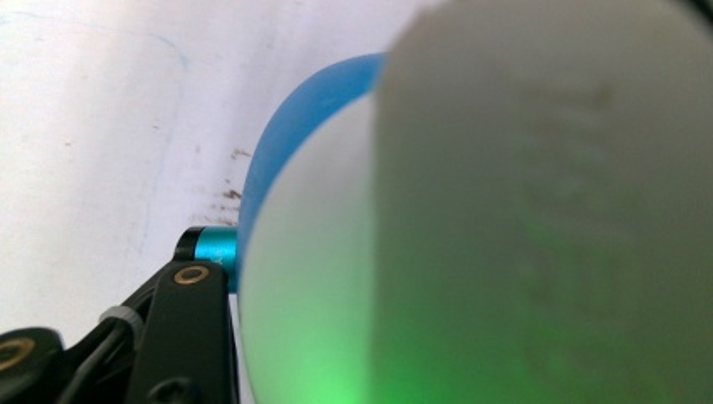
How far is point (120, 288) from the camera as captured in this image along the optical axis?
27.7 cm

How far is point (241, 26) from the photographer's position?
11.88 inches

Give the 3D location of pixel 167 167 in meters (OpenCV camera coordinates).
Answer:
(-0.150, -0.027, 0.288)

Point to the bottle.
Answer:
(505, 209)

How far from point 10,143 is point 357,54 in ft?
0.943

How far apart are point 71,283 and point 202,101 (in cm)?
17.3

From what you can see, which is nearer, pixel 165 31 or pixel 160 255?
pixel 160 255

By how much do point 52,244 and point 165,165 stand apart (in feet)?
0.345

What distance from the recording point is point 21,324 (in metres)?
0.275

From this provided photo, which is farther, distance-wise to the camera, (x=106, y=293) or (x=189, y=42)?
(x=189, y=42)

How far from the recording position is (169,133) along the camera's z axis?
0.956ft

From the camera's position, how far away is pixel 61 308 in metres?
0.276

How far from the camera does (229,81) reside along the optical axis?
0.971 feet

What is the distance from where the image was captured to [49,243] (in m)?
0.282

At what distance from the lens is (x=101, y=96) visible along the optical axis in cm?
29.5

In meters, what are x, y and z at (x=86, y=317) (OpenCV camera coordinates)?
(-0.205, 0.088, 0.275)

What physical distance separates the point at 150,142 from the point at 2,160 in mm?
118
